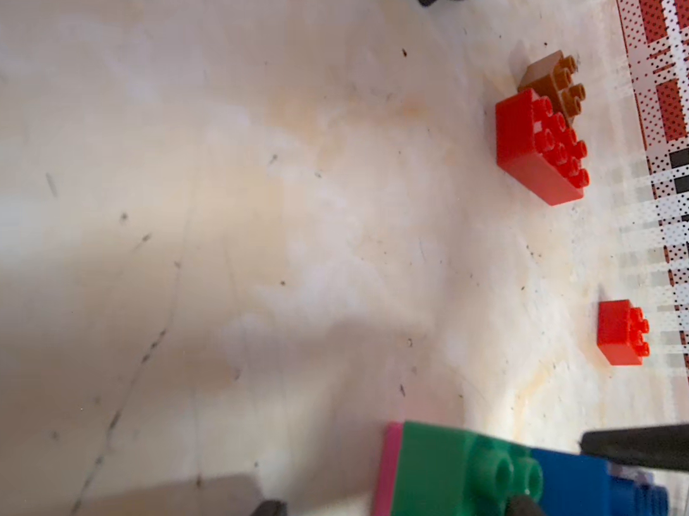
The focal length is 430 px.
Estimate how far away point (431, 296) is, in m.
0.155
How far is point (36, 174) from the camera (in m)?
0.074
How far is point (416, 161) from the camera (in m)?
0.159
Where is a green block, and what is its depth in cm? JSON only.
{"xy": [463, 470], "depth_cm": 9.2}
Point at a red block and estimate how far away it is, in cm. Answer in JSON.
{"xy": [539, 147], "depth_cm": 19.9}
